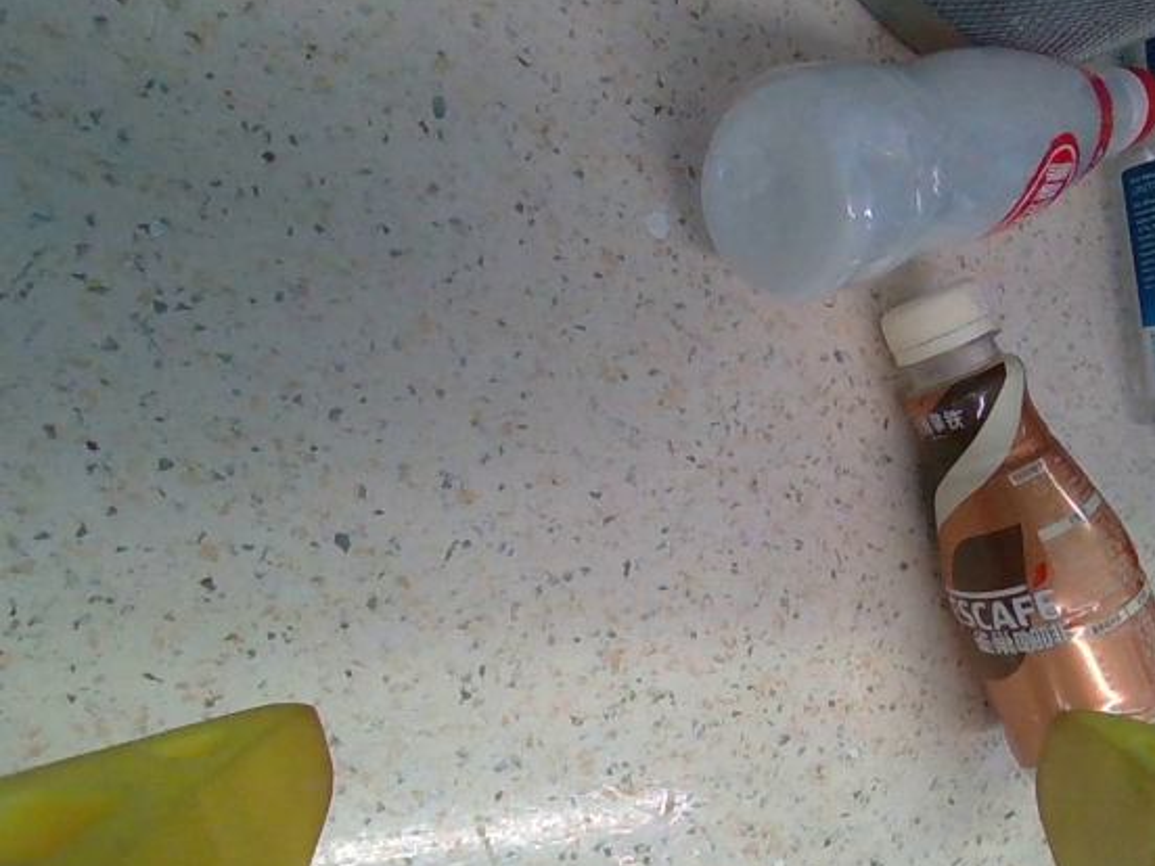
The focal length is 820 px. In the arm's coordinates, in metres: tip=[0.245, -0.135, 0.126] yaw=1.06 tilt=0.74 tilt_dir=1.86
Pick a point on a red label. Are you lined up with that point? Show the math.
Red label: pixel (1043, 178)
Going straight down, the gripper lands at: (418, 612)
Error right in the image ≈ 0.162 m
Error up in the image ≈ 0.118 m
Image right, in the arm's axes = (cos(yaw), sin(yaw)) = (cos(1.06), sin(1.06)) = (0.489, 0.872)
Image up, in the arm's axes = (-sin(yaw), cos(yaw)) = (-0.872, 0.489)
Move = error right × image right + error up × image up = 0.162 × (0.489, 0.872) + 0.118 × (-0.872, 0.489) = (-0.024, 0.199) m
Target = tip + move = (0.245, -0.135) + (-0.024, 0.199) = (0.221, 0.064) m
Distance to move = √((-0.024)² + 0.199²) = 0.200 m
Lined up (within 0.02 m)? 0.200 ≥ 0.02, so no
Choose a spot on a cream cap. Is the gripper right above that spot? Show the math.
Cream cap: pixel (940, 325)
Going straight down, the gripper lands at: (418, 612)
Error right in the image ≈ 0.145 m
Error up in the image ≈ 0.078 m
Image right, in the arm's axes = (cos(yaw), sin(yaw)) = (cos(1.06), sin(1.06)) = (0.489, 0.872)
Image up, in the arm's axes = (-sin(yaw), cos(yaw)) = (-0.872, 0.489)
Move = error right × image right + error up × image up = 0.145 × (0.489, 0.872) + 0.078 × (-0.872, 0.489) = (0.003, 0.165) m
Target = tip + move = (0.245, -0.135) + (0.003, 0.165) = (0.248, 0.030) m
Distance to move = √(0.003² + 0.165²) = 0.165 m
Lined up (within 0.02 m)? 0.165 ≥ 0.02, so no
